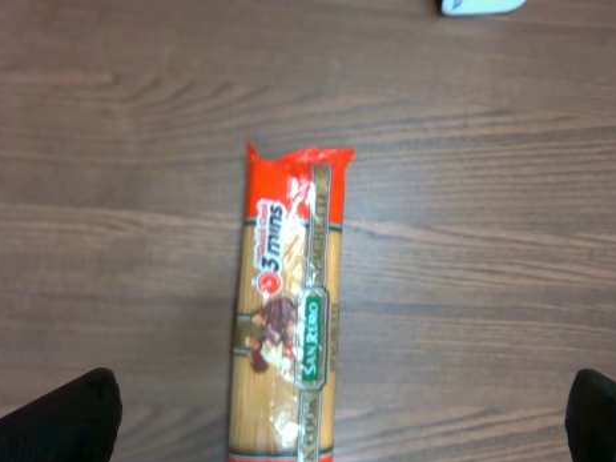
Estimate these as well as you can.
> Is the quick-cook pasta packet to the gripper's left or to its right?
Left.
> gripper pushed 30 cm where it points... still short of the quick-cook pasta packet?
No.
